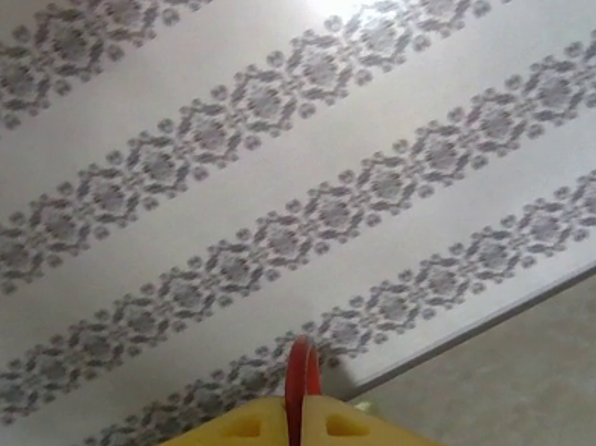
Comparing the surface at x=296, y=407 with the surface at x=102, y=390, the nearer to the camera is the surface at x=296, y=407.
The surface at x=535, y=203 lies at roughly 24 inches from the camera.
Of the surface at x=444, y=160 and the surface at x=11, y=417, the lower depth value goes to the surface at x=444, y=160.
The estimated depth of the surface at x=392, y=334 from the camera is 26 inches.
